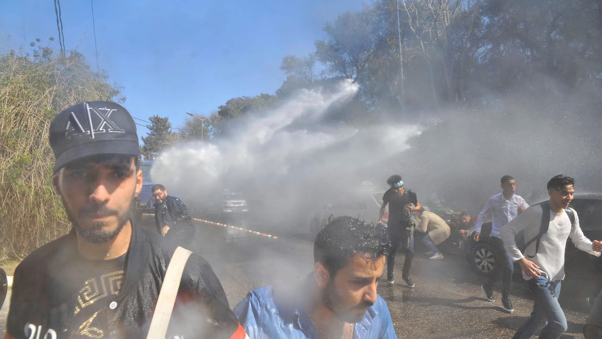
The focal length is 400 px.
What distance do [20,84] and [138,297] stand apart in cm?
805

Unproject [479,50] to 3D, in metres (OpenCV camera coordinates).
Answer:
(8.48, -5.66, 18.84)

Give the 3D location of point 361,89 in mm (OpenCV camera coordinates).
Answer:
(3624, -4757, 23734)

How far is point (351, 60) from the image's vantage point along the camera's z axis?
2461cm

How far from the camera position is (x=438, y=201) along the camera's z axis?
13.0 meters

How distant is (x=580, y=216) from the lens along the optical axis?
599 centimetres

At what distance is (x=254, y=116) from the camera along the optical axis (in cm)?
2509

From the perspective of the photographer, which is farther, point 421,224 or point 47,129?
point 421,224

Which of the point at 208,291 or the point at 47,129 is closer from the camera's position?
the point at 208,291

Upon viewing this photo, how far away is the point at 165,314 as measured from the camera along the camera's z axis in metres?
1.13

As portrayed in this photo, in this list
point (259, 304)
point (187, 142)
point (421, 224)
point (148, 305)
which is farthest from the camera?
point (187, 142)

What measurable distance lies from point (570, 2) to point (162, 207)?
55.7 feet

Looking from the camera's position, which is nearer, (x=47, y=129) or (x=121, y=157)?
(x=121, y=157)

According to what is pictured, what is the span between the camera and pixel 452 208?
14.5m

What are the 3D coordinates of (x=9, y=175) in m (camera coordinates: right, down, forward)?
(-5.20, 0.10, 7.07)

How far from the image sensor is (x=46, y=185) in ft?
24.2

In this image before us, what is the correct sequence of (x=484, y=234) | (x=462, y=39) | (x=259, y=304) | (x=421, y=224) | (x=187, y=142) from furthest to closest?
(x=187, y=142) > (x=462, y=39) > (x=421, y=224) > (x=484, y=234) > (x=259, y=304)

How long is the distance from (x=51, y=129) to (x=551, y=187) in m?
4.00

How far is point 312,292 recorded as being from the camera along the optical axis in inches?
75.9

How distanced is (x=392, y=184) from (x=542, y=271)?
3.16 m

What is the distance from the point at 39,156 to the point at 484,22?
18590 millimetres

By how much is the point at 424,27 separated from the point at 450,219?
13150mm

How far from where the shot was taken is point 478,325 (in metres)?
4.91
